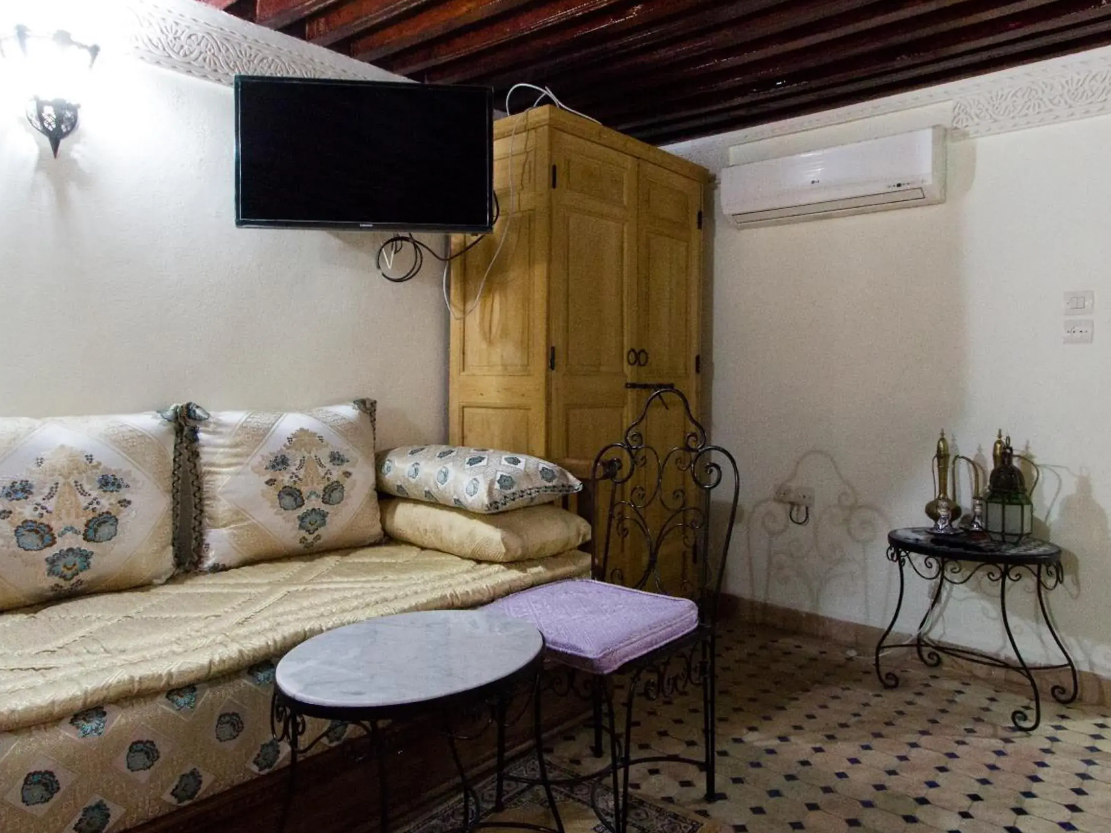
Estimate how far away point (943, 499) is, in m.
3.062
